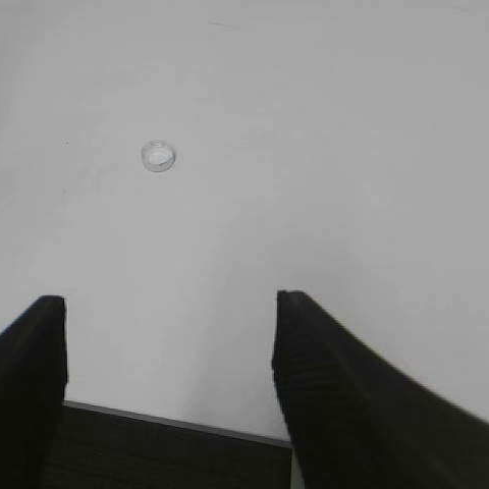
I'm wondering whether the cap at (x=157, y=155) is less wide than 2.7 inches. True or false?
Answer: True
